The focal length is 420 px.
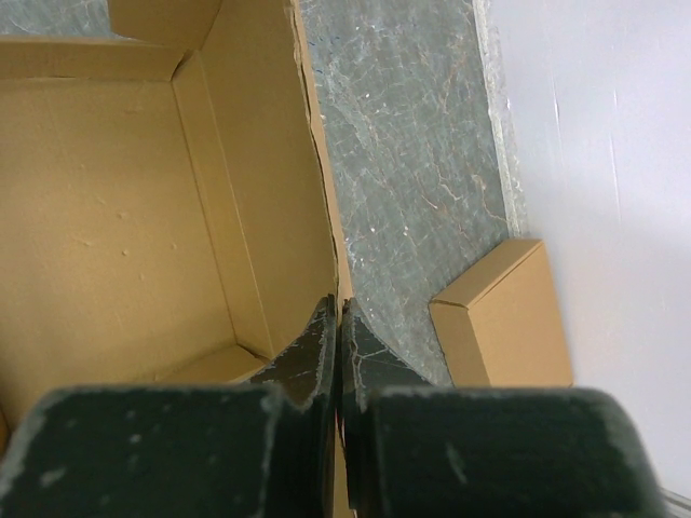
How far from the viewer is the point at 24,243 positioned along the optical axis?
297 mm

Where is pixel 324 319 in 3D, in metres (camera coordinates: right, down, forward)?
(-0.006, 0.017, 0.119)

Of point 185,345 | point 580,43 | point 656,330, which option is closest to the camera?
point 185,345

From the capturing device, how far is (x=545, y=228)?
2.013 feet

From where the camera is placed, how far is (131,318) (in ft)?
1.12

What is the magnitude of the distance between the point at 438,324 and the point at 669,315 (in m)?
0.29

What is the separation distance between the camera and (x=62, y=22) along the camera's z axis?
1.011ft

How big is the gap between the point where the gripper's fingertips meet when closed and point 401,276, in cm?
37.9

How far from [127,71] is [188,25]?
0.09 m

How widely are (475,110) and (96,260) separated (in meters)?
0.51

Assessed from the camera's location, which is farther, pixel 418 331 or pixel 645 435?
pixel 645 435

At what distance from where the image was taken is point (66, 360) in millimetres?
317

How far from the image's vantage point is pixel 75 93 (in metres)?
0.31

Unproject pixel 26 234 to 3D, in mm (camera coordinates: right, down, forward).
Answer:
(-228, -18, 298)

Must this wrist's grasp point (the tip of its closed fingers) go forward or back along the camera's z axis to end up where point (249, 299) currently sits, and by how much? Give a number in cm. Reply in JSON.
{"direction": "forward", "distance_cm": 17.8}

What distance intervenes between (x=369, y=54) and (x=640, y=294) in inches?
18.14

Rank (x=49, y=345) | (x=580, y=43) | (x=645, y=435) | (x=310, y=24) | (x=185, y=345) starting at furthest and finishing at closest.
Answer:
(x=645, y=435)
(x=580, y=43)
(x=310, y=24)
(x=185, y=345)
(x=49, y=345)

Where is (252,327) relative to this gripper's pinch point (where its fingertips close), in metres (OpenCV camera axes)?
(-0.074, 0.038, 0.194)

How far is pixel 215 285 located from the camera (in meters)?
0.38

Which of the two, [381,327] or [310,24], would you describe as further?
[381,327]

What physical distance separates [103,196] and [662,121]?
0.57 metres

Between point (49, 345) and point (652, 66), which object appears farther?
point (652, 66)

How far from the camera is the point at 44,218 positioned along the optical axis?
0.30 metres

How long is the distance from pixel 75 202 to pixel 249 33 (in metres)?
0.20

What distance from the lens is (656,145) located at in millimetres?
477

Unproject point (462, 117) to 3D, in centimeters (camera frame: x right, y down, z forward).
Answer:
(16.0, -19.6, 57.3)

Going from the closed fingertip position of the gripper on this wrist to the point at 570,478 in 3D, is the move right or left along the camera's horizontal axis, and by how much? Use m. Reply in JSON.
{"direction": "right", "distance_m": 0.018}
